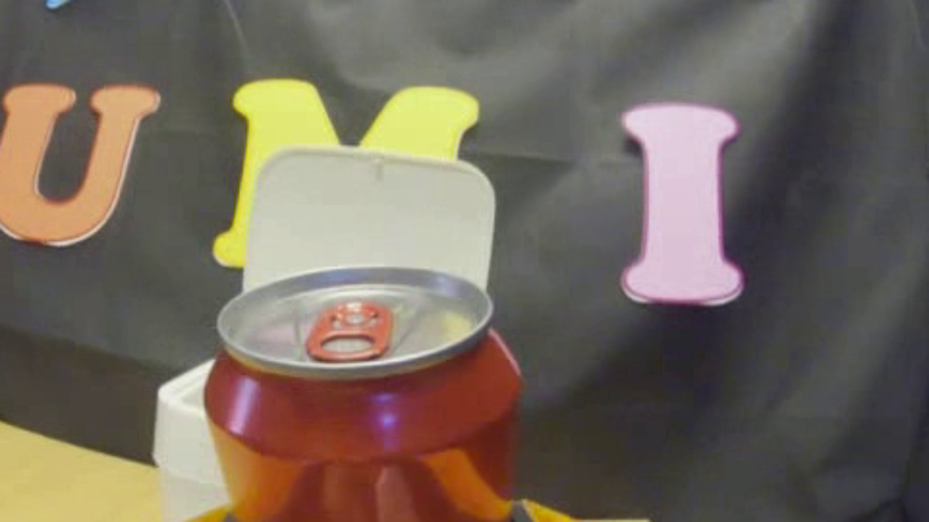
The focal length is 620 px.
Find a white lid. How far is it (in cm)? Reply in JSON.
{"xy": [354, 207], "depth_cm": 48.5}
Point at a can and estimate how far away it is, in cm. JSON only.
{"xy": [362, 387], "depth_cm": 9.6}
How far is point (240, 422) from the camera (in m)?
0.101
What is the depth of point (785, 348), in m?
0.705
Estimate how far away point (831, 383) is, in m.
0.678
